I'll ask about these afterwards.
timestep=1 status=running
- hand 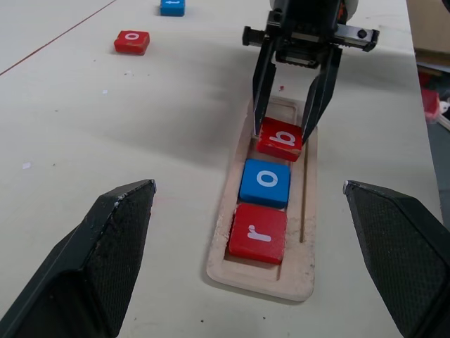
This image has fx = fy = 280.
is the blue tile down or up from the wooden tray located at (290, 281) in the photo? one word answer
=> up
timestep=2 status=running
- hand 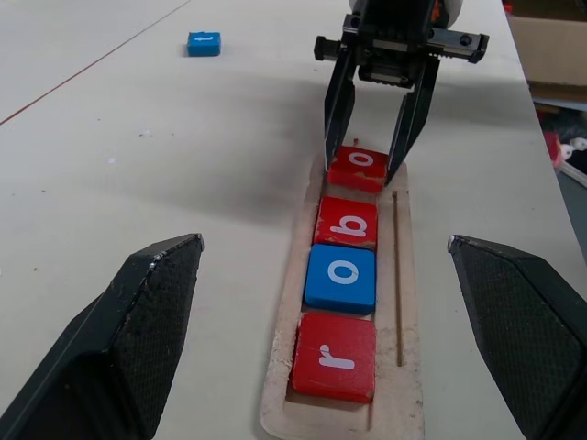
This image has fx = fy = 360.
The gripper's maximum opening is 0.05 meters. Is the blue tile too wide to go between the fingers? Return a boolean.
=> false
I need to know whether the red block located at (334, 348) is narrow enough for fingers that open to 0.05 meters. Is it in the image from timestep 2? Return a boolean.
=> true
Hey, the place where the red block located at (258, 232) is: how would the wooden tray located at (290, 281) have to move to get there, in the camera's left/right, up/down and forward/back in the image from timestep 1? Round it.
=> 0.02 meters to the left, 0.02 meters up, 0.01 meters forward
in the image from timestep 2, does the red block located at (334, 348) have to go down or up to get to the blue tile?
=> up
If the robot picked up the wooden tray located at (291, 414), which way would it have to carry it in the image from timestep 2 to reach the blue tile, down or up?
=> up
